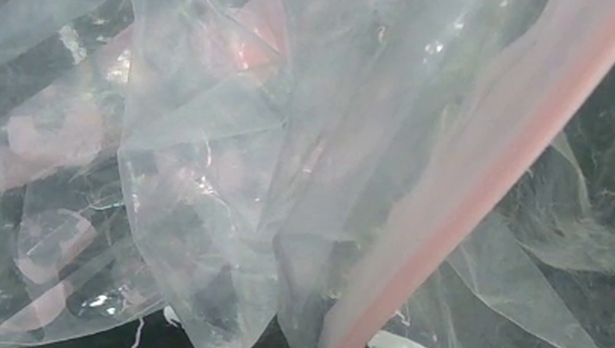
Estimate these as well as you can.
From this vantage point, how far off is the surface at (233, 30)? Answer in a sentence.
I'd say 25.1 centimetres.

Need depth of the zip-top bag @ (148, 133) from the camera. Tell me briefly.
Somewhere near 25.0 centimetres.

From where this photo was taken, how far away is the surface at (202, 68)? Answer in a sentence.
Its depth is about 25.0 centimetres.

